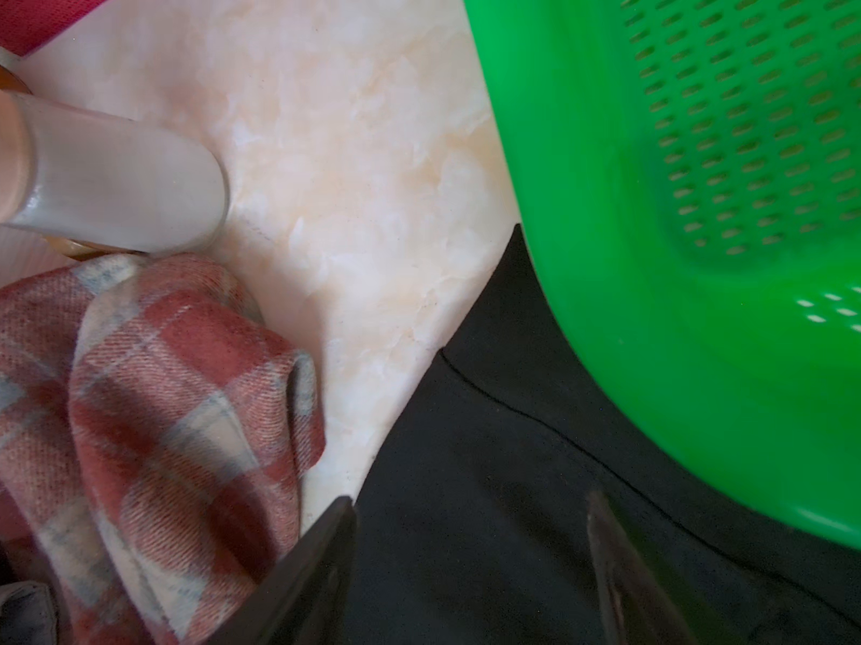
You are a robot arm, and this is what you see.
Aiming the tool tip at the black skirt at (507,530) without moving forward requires 0.019 meters right and 0.075 meters down.
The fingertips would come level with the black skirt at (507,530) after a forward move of 0.048 meters.
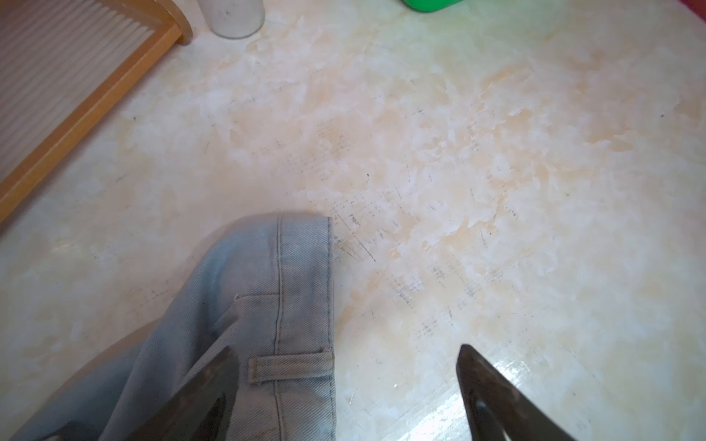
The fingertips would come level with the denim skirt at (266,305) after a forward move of 0.062 meters.
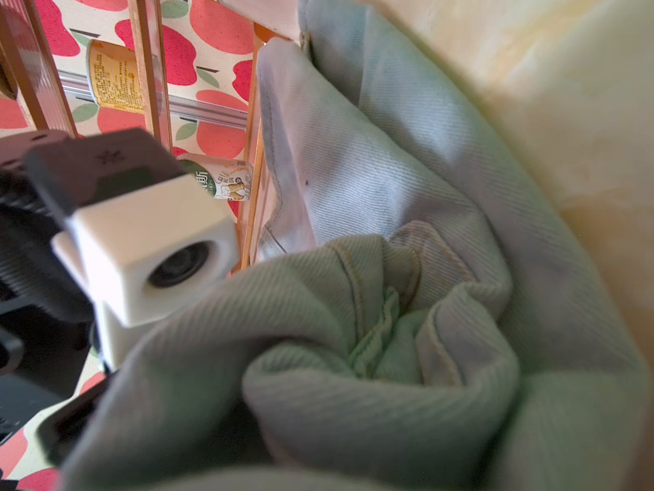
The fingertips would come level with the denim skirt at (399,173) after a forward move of 0.029 meters.
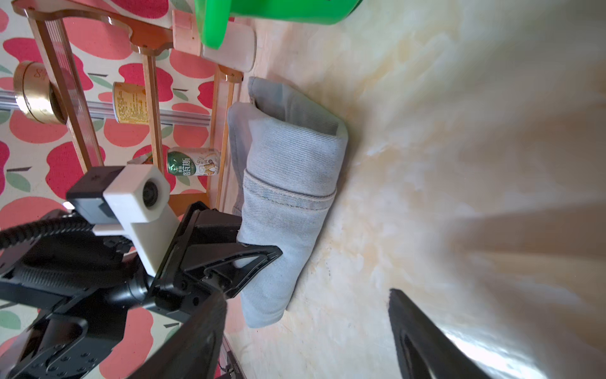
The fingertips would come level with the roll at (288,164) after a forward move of 0.074 meters.
